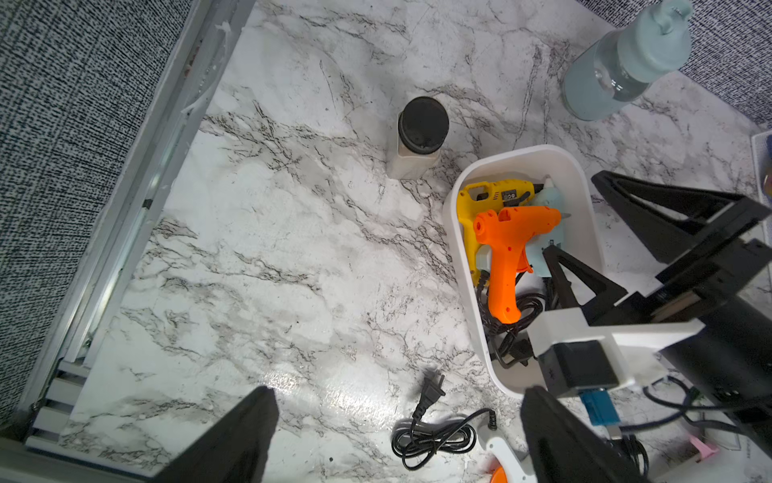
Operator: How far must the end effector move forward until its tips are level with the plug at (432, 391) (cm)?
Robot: 15.1 centimetres
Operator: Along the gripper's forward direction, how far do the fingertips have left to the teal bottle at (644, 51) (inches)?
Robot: 10.3 inches
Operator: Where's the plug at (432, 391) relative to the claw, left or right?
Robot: right
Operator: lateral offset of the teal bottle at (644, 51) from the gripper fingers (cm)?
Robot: right 25.0 centimetres
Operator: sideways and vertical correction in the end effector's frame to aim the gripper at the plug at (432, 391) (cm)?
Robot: right 4.5 centimetres, down 20.0 centimetres
